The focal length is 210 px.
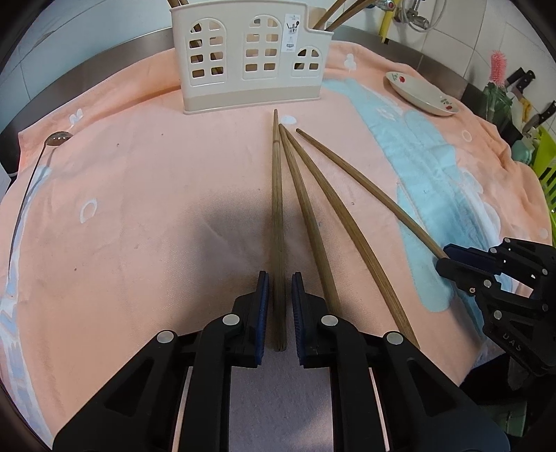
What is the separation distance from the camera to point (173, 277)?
12.0cm

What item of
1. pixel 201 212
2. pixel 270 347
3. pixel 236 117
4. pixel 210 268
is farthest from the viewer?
pixel 236 117

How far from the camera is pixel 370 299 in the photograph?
0.404ft

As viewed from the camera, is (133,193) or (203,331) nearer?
(203,331)

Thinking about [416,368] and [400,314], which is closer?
[416,368]

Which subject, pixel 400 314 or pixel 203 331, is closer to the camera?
pixel 203 331

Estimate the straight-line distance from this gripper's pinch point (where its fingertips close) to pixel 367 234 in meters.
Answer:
0.07

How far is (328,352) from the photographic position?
0.208 feet

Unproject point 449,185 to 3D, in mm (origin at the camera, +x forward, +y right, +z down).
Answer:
(196, 205, -47)

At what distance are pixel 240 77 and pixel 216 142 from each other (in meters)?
0.09

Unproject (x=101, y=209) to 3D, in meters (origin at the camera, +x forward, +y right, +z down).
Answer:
(0.140, -0.158, -0.013)

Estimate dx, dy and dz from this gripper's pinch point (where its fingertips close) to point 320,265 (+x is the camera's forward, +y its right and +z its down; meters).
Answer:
(0.002, 0.026, -0.009)

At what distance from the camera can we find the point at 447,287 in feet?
0.42

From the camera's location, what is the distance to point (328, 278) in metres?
0.13

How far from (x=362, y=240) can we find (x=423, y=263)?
0.06 metres

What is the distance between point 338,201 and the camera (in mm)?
159

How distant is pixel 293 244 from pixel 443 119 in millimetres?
437

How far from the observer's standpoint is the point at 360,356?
56 mm

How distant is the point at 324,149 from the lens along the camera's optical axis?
0.638 feet

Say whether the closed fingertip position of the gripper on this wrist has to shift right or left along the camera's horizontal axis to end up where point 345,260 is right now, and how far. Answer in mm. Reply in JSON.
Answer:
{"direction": "right", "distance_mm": 44}

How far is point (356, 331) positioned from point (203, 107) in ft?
0.88

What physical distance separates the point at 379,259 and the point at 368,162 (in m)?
0.10

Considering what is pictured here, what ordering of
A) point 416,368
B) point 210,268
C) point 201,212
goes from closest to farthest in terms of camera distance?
point 416,368, point 210,268, point 201,212

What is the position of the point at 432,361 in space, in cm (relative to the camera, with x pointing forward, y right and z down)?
(9.8, 10.8, 9.6)

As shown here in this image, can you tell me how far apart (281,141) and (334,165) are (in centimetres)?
5.6

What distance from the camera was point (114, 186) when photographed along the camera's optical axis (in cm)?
15.4

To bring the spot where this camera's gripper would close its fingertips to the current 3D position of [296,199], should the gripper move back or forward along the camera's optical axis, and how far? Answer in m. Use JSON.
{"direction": "forward", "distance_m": 0.031}
